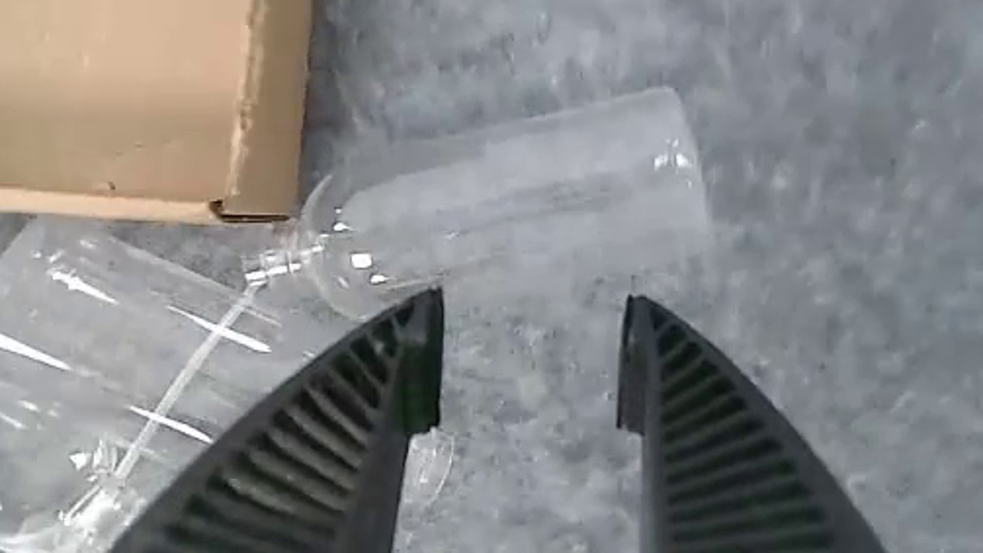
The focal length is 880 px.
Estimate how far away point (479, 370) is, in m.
0.241
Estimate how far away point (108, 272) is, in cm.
25.0
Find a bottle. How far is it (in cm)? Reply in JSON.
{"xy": [589, 190], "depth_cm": 24.3}
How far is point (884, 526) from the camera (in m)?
0.229
